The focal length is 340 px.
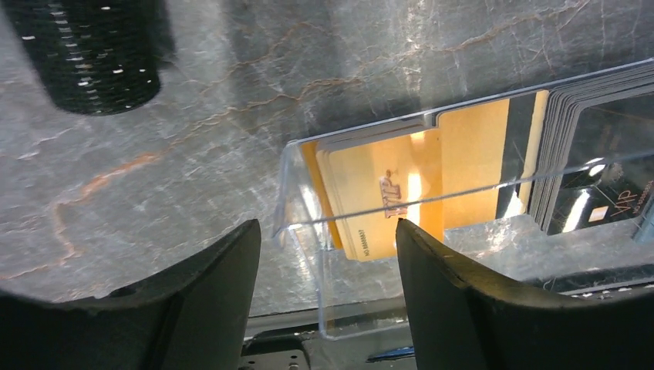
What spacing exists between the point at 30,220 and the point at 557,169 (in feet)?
0.979

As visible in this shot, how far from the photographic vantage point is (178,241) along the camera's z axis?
21.6 centimetres

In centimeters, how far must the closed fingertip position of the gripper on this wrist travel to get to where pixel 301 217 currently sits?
5.7

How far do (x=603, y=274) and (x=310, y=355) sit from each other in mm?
274

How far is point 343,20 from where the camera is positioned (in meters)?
0.139

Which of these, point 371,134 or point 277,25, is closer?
point 277,25

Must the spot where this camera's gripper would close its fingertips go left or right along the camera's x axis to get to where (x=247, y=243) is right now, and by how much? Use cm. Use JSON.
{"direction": "left", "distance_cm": 3.0}

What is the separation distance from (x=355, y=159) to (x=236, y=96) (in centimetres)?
6.4

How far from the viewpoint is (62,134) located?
162 mm

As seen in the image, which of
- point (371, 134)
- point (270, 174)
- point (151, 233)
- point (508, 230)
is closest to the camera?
point (371, 134)

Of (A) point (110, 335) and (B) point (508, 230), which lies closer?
(A) point (110, 335)

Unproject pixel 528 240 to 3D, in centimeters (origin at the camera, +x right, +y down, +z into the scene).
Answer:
(14.4, 3.9, 24.3)

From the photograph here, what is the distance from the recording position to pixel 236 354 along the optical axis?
11.2cm

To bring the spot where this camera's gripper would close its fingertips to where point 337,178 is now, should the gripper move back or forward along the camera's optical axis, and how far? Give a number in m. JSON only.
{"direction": "forward", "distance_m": 0.021}

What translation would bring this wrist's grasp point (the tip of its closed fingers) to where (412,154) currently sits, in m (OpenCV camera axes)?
(0.041, -0.034, 0.013)

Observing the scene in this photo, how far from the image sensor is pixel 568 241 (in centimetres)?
24.8

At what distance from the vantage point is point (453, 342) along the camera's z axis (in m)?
0.081

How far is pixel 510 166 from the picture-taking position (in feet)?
0.627

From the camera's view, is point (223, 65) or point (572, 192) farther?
point (572, 192)

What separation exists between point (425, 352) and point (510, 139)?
0.411 ft

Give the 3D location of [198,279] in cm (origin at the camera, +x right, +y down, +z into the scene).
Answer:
(-3.3, 2.3, 8.3)

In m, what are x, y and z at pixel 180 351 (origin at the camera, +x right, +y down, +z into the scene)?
(-0.032, 0.035, 0.070)

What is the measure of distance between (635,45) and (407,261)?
0.150 meters

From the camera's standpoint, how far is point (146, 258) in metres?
0.224

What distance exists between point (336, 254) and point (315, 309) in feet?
0.241

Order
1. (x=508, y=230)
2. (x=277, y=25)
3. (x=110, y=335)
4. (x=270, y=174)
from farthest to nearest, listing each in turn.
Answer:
(x=508, y=230), (x=270, y=174), (x=277, y=25), (x=110, y=335)

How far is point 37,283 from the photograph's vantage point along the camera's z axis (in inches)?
9.12
